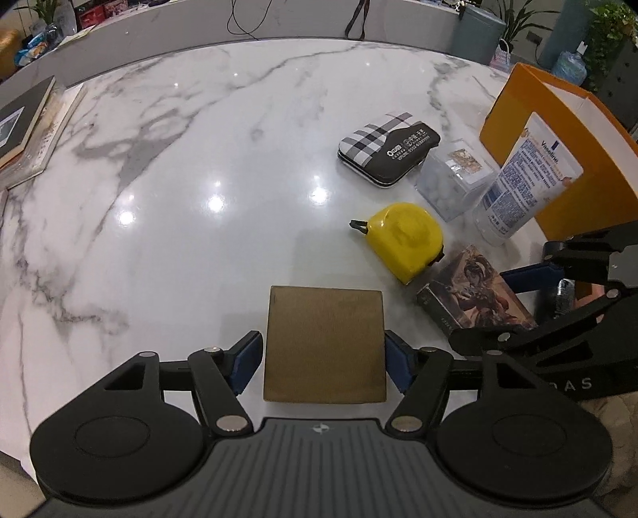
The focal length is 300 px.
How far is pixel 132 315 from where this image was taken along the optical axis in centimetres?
17.7

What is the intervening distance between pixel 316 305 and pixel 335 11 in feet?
5.42

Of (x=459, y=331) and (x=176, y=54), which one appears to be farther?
(x=176, y=54)

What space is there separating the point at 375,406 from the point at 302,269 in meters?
0.10

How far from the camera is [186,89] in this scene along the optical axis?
0.30 m

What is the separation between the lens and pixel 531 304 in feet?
0.67

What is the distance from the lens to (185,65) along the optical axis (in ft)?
1.09

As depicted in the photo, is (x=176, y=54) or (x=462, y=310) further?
(x=176, y=54)

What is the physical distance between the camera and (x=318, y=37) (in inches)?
49.30

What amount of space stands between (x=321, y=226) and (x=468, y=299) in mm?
117

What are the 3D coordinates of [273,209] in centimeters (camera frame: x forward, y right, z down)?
(22.4, -3.6, -4.3)

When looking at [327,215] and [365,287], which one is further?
[327,215]

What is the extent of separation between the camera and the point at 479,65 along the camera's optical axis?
1.409ft

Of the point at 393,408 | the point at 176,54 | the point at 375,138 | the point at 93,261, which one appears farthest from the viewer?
the point at 176,54

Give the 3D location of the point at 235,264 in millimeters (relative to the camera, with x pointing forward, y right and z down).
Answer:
(201, -59, -1)

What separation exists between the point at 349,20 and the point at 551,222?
1.57m

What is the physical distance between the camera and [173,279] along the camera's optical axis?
192mm

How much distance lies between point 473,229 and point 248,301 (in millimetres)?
193

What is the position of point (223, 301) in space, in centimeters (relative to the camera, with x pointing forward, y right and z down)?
(18.9, -6.4, 2.4)

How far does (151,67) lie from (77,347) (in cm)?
42.4

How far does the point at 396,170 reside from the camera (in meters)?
0.23

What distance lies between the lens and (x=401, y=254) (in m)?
0.19

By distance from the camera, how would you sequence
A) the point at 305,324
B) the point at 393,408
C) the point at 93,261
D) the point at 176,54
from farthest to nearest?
the point at 176,54, the point at 93,261, the point at 393,408, the point at 305,324
